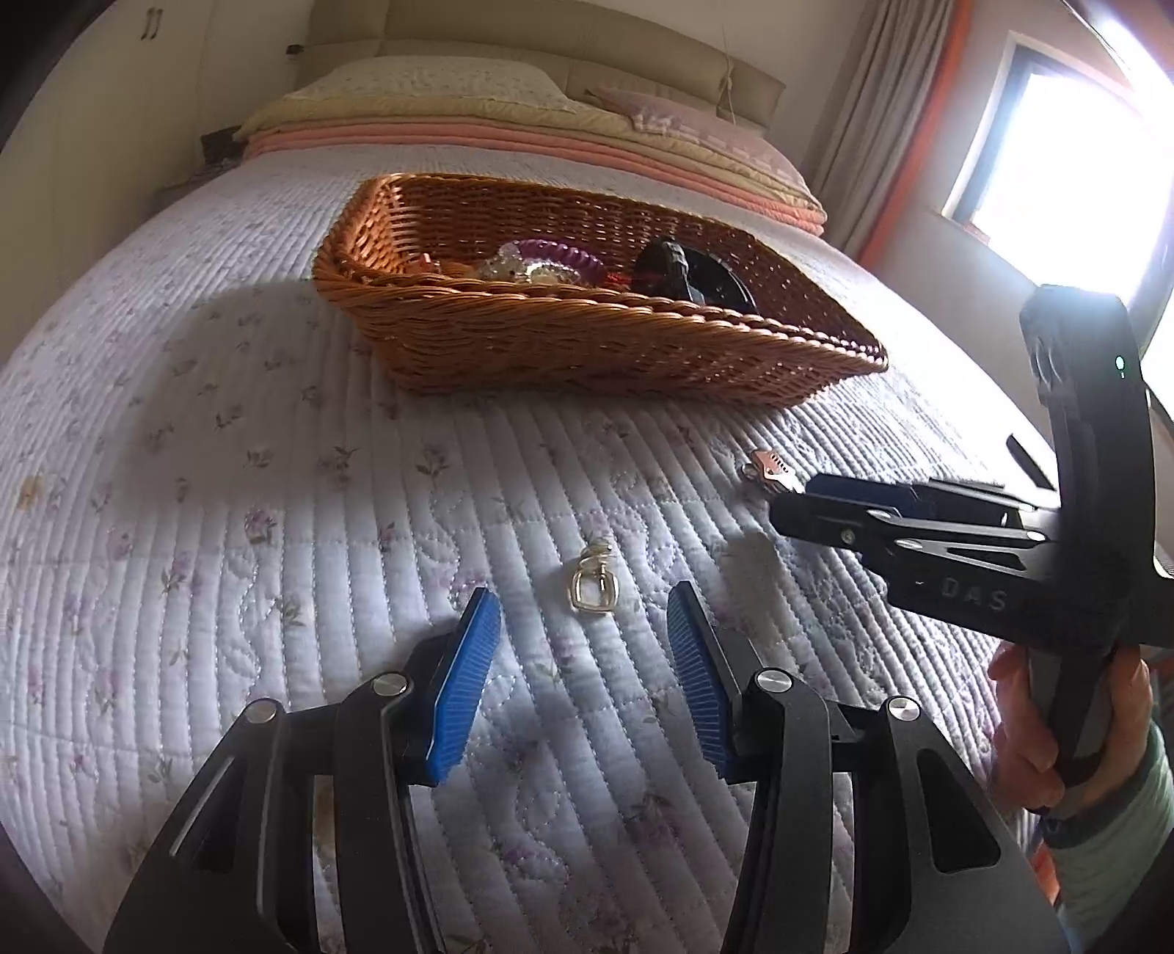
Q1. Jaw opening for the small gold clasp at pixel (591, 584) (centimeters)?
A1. It's about 1.5 cm across.

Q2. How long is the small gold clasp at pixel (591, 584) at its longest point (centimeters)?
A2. Maybe 2.3 cm.

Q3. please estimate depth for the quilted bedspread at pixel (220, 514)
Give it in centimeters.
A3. Roughly 11.5 cm.

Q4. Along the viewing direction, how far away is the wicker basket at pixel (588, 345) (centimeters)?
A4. Close to 16.4 cm.

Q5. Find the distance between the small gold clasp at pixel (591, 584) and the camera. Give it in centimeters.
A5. It's about 13.9 cm away.

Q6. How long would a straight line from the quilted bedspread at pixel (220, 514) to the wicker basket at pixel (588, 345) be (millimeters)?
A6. Approximately 147 mm.

